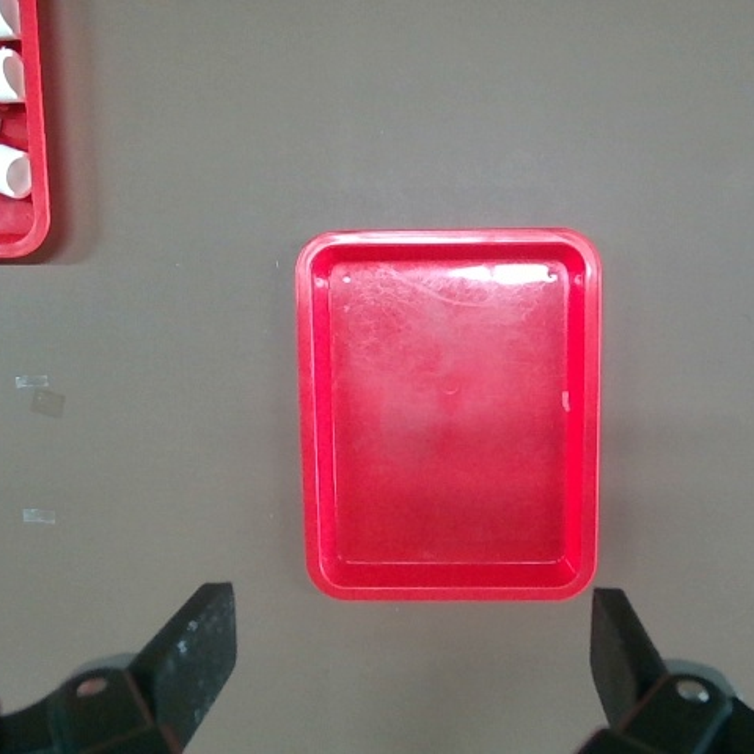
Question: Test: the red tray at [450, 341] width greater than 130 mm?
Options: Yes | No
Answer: Yes

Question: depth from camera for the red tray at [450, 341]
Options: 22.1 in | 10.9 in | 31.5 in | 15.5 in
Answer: 22.1 in

